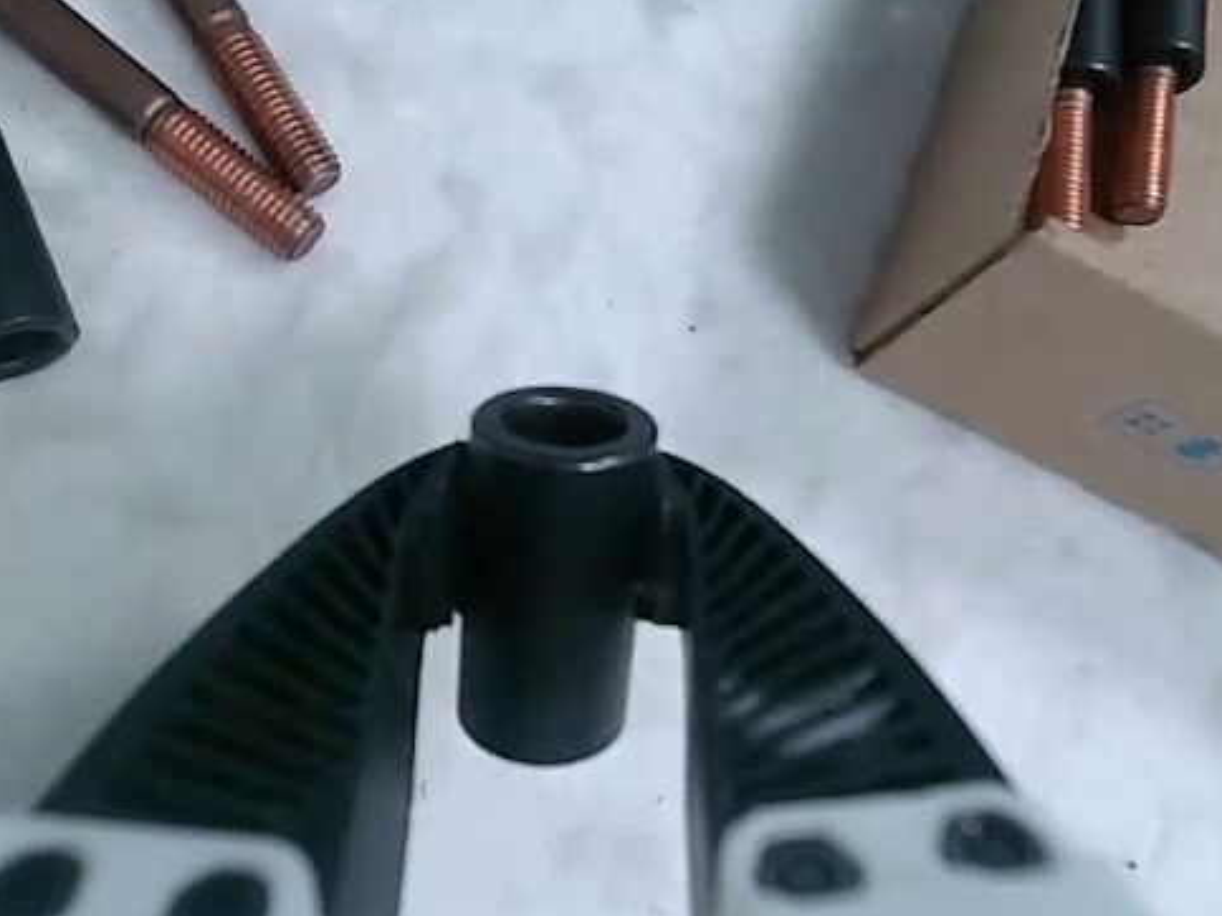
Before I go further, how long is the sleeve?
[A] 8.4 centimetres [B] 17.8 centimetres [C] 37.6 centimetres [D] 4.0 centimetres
D
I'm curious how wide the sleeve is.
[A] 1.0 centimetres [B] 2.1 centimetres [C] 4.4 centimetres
B
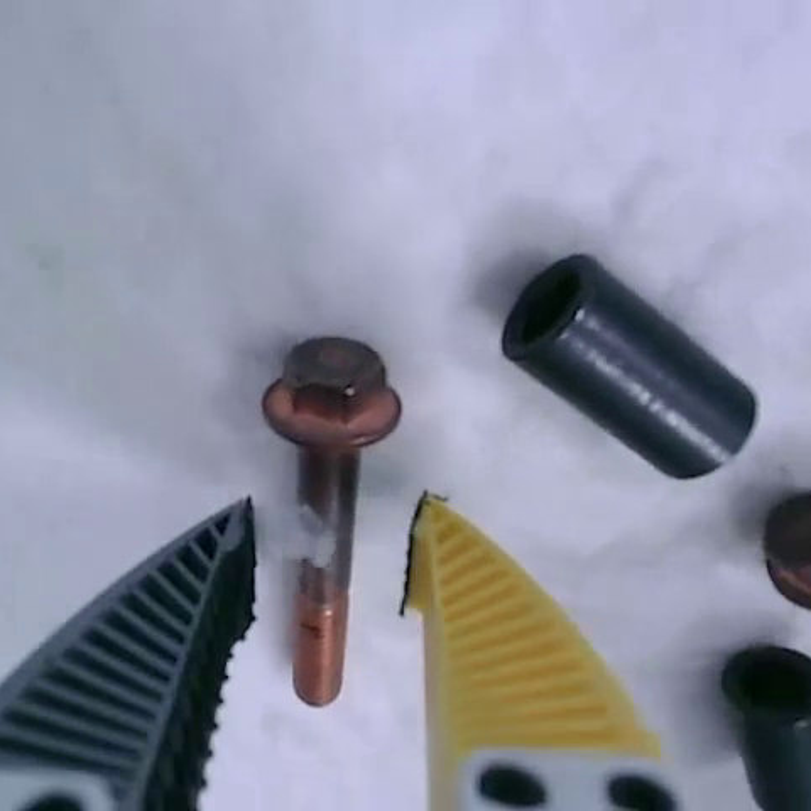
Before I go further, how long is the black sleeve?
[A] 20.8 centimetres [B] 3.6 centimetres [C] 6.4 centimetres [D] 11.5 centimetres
B
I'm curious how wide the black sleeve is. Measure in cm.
1.6 centimetres.
